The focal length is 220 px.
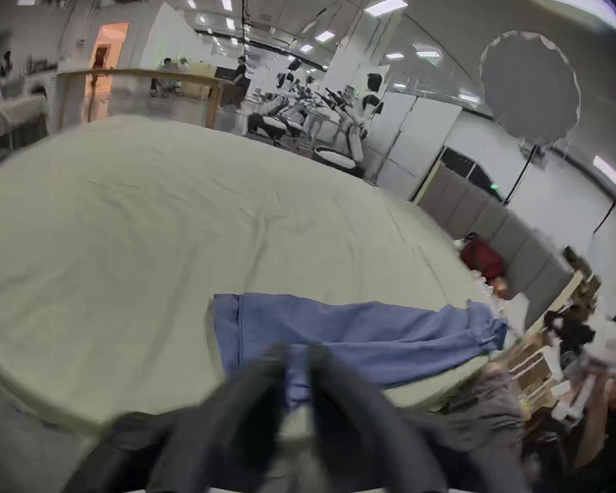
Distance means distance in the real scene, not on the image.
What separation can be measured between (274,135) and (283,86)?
34.73 inches

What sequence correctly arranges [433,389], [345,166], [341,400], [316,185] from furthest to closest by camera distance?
[345,166] > [316,185] > [433,389] > [341,400]

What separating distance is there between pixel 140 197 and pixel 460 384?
0.687m

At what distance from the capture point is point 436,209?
1.297 meters

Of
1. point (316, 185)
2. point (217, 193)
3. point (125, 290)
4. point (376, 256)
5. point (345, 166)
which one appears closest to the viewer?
point (125, 290)

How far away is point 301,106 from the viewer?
4075mm

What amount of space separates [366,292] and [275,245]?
182 millimetres

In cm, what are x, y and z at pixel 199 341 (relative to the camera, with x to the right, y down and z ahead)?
(-10.8, 9.6, 19.0)

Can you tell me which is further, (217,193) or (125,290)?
(217,193)

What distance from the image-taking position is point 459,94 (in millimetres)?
6107

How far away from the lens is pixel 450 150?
3.758 metres

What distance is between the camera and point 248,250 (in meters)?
0.335

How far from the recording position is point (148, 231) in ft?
0.885

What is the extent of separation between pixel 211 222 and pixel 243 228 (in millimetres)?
59

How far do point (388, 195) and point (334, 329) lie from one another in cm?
117.1

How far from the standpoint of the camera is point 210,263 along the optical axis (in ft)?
0.917

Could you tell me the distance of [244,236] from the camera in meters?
0.359

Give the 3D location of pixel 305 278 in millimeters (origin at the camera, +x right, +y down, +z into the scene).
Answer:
(-4, 51, 341)

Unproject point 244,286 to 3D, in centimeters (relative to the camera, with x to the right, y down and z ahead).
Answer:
(-8.3, 5.3, 27.5)

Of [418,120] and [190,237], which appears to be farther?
[418,120]

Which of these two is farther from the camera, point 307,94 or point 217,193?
point 307,94

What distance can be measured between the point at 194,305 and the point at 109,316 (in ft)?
0.324

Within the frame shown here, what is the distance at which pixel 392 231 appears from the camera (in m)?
0.729
